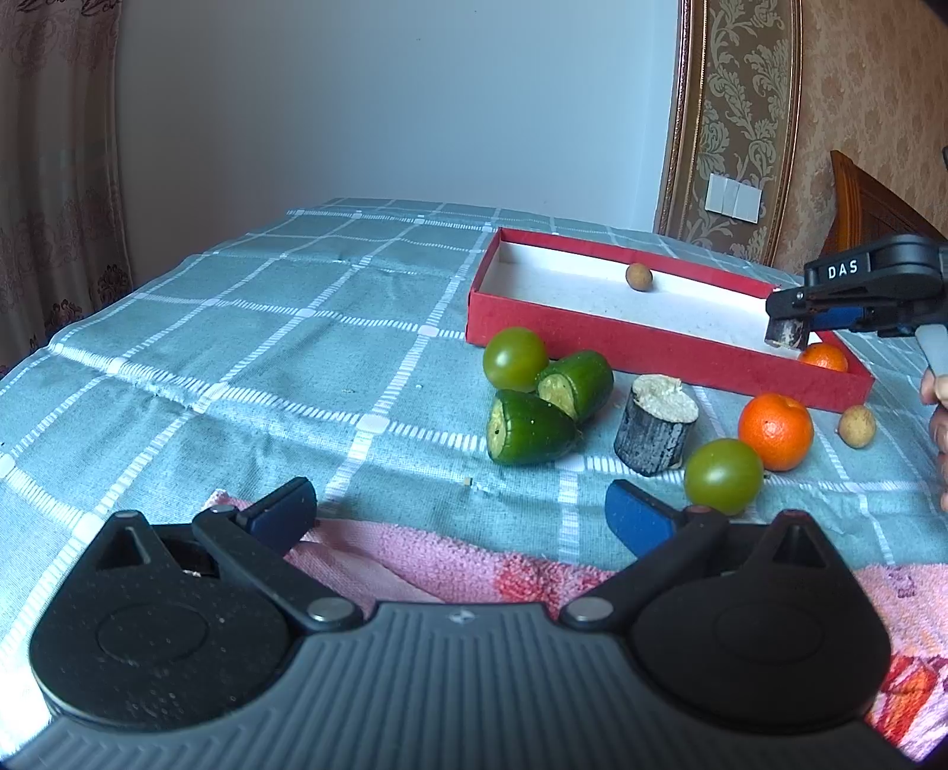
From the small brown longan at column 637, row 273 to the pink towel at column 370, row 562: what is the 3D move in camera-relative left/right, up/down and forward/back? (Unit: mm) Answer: left 189, down 151 and back 246
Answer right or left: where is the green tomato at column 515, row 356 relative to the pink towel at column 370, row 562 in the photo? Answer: right
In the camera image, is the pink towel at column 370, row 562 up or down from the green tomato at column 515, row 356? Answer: down
